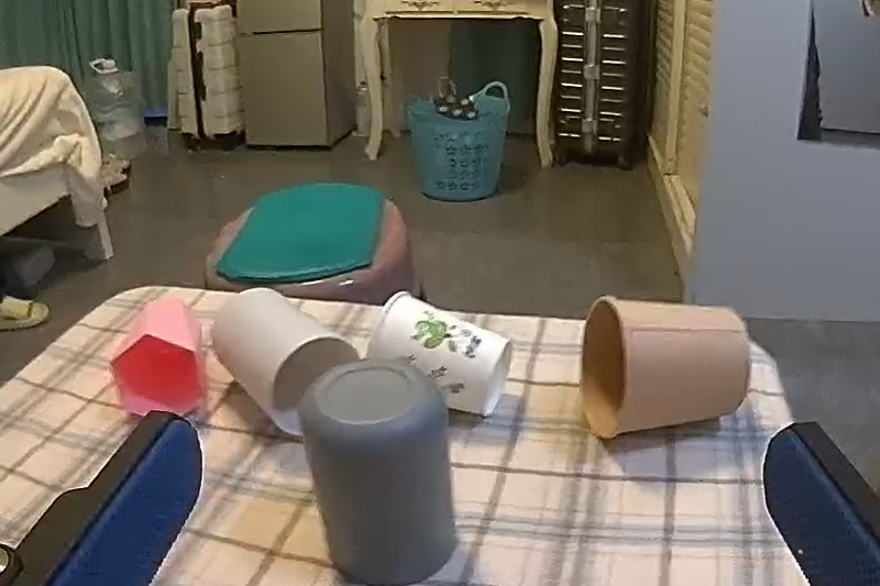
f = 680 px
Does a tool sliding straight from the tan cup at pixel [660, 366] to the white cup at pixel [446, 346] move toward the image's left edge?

Yes

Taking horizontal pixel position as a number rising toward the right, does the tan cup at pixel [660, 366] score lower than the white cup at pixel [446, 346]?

No

